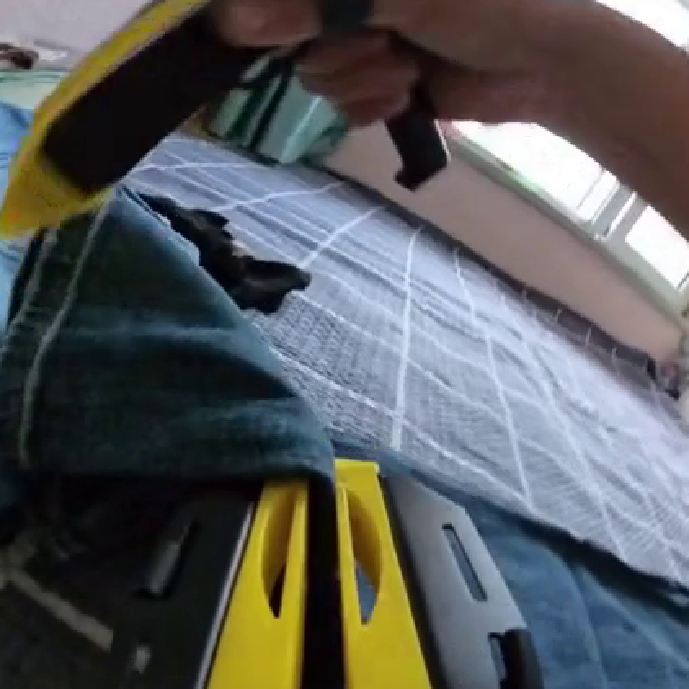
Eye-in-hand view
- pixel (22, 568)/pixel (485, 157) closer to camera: Pixel (22, 568)
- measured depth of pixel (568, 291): 2.04 m
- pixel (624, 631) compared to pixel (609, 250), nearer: Pixel (624, 631)
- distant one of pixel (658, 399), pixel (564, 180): Pixel (564, 180)
